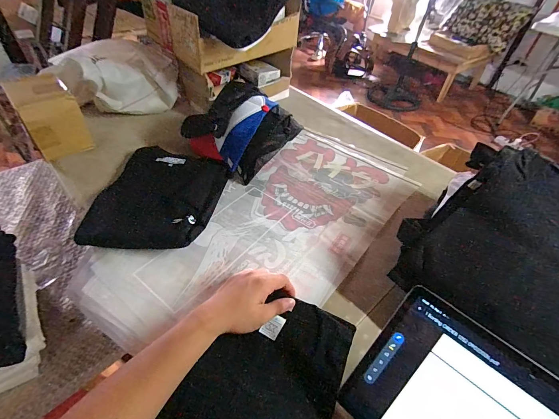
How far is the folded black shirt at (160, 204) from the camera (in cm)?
58.1
